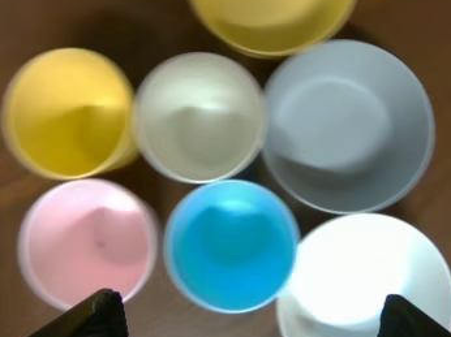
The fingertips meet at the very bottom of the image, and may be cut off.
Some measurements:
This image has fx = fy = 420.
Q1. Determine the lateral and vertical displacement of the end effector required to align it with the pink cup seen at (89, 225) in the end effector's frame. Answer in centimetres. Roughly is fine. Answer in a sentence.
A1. The sideways and vertical offset from the gripper's axis to the pink cup seen at (89, 225) is 12 centimetres left and 10 centimetres down.

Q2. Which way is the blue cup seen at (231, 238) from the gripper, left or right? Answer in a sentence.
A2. In the photo, the blue cup seen at (231, 238) is found to the left of the gripper.

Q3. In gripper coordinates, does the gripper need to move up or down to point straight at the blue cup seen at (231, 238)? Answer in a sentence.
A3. In the gripper's own frame, the vertical direction toward the blue cup seen at (231, 238) is down.

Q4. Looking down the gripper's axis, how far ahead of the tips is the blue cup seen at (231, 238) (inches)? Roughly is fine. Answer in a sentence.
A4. The fingertips would draw level with the blue cup seen at (231, 238) after a forward move of 8 inches.

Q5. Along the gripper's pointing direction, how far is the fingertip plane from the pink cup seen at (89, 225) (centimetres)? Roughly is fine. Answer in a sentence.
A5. Counting only the direction the gripper points, the pink cup seen at (89, 225) is ahead of the jaw tips by 20 centimetres.

